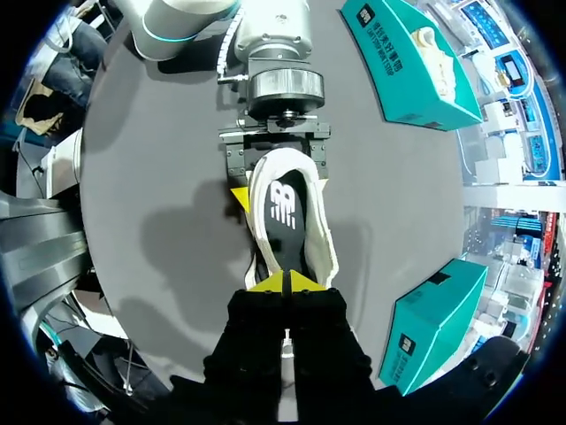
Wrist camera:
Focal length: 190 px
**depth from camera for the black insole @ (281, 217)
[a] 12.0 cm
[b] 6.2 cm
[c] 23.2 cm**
c

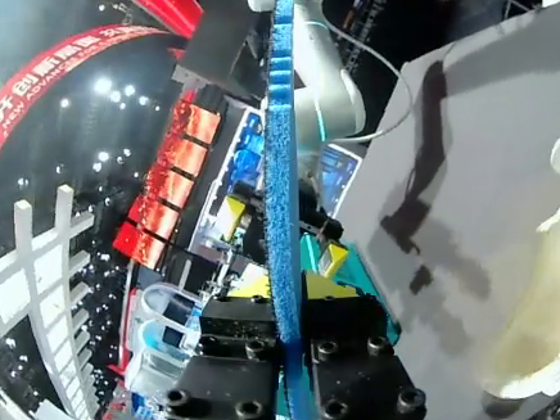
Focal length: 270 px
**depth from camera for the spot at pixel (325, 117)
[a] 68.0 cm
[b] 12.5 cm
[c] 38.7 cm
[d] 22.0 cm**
c

